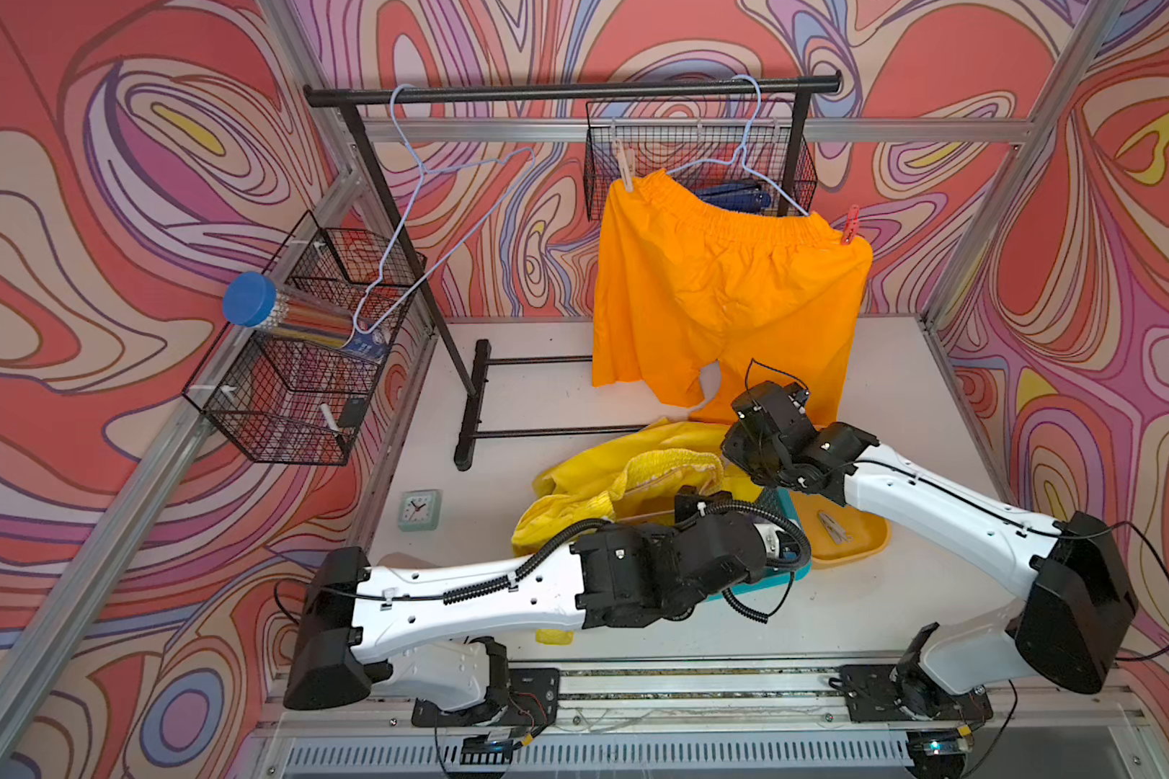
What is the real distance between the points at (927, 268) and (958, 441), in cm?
39.1
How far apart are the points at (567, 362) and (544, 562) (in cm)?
69.7
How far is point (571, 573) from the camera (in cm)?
45.7
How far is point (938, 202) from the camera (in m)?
1.048
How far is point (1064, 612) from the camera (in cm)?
40.7
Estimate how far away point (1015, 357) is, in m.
0.980
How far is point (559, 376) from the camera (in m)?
1.113
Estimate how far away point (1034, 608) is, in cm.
42.7
